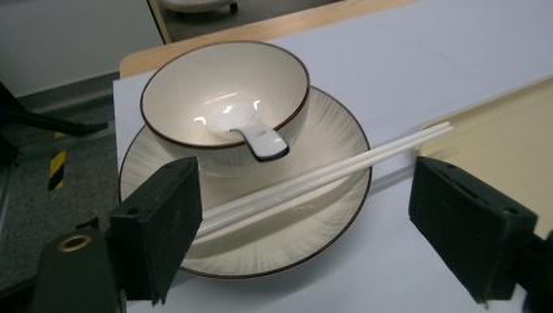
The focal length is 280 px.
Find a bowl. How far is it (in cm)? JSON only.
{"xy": [231, 74], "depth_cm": 23.4}
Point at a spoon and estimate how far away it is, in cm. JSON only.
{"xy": [235, 120], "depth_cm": 23.1}
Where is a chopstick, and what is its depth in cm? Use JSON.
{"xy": [243, 208], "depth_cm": 16.4}
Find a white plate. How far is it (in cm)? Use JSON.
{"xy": [277, 239], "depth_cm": 18.9}
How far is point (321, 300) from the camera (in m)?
0.172
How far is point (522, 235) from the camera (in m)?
0.063
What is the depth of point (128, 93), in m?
0.309
